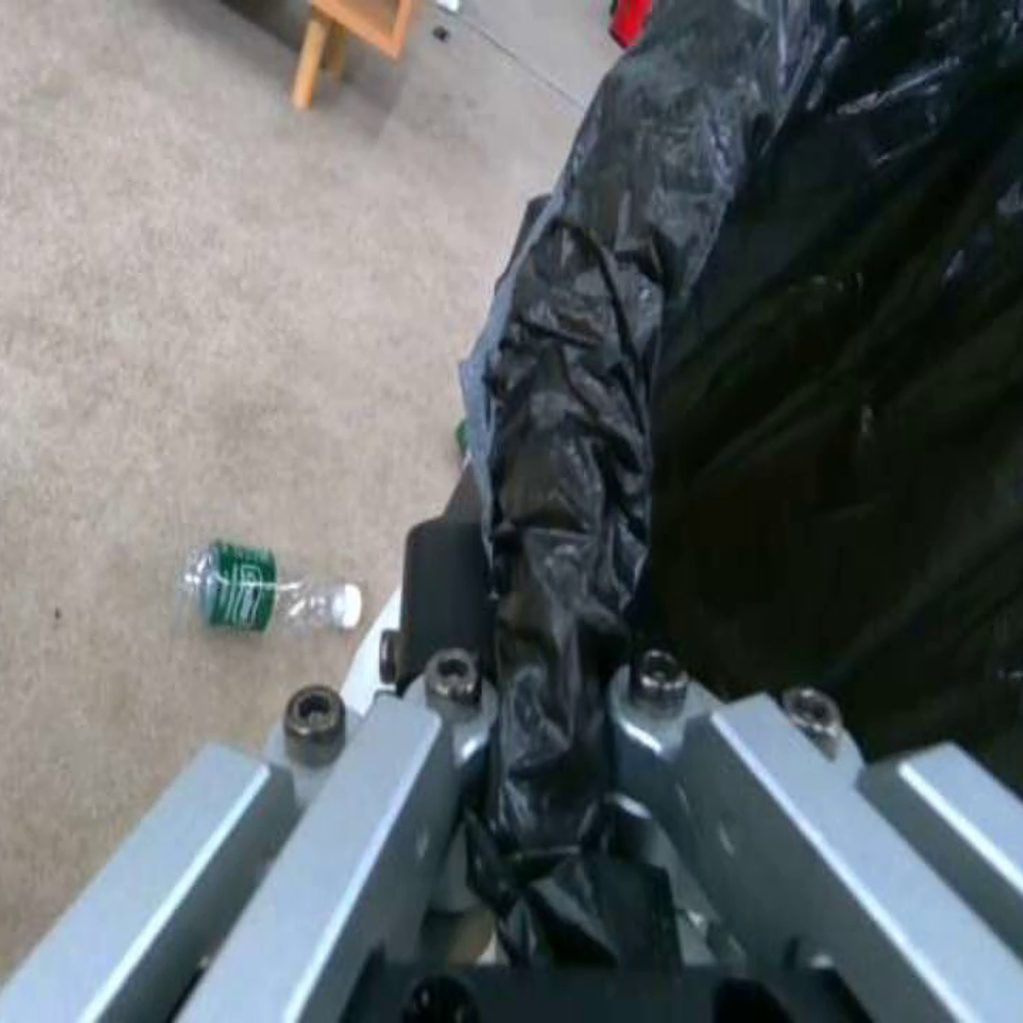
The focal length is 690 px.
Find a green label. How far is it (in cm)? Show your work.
Pixel: (242, 598)
Edges: (214, 584), (275, 589)
Size in pixels = √((275 - 214)² + (589 - 584)²) = 61 px
True size ≈ 5.2 cm
Depth = focal length × true size / size in pixels = 690 × 5.2 / 61 = 58.8 cm
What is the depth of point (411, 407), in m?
0.925
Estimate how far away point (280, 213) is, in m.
1.030
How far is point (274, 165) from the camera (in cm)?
109.4
